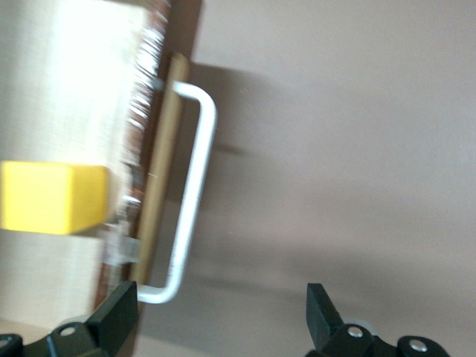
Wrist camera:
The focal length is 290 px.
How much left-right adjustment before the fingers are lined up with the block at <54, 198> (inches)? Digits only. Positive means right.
-4.8
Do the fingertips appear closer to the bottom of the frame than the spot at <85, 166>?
yes
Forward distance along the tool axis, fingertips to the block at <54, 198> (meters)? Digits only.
0.043
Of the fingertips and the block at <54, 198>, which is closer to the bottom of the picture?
the fingertips
